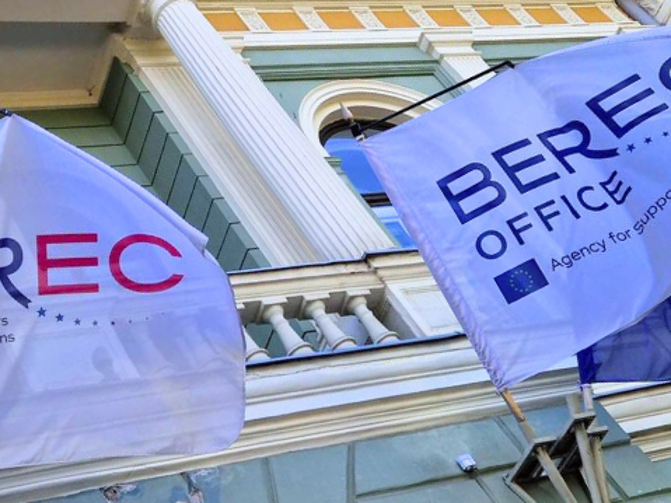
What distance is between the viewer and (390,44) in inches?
495

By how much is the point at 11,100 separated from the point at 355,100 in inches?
95.2

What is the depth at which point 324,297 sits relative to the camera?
8.03 metres

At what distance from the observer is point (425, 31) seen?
12.7m

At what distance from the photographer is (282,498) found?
655 cm

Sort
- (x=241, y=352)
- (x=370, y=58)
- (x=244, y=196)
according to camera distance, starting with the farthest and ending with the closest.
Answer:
(x=370, y=58) → (x=244, y=196) → (x=241, y=352)

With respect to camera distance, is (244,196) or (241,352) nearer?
(241,352)

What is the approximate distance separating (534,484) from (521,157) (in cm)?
141

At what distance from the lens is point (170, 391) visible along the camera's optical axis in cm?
590

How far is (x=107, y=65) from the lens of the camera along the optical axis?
11573mm

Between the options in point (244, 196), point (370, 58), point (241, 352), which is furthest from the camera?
point (370, 58)

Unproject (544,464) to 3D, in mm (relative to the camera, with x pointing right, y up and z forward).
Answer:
(827, -850, 6827)

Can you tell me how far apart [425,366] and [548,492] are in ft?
2.53

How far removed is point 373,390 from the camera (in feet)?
23.4

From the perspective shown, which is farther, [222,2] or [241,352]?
[222,2]

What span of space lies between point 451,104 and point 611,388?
1847 millimetres

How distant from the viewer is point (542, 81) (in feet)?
22.0

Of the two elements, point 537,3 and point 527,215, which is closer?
point 527,215

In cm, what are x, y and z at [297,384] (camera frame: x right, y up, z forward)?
(-16, -55, 700)

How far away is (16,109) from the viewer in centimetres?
1136

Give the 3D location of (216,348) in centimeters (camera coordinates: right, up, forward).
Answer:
(-43, -35, 602)

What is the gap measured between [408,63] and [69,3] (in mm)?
2732

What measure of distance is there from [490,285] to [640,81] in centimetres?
103
